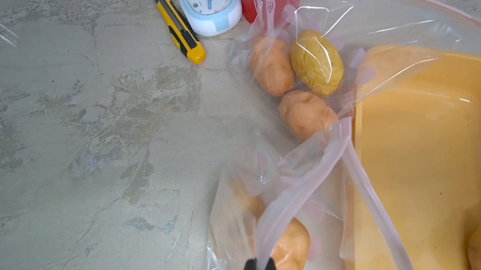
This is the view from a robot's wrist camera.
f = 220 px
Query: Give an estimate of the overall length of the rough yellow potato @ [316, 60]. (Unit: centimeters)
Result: Best guess, 7.9 centimeters.
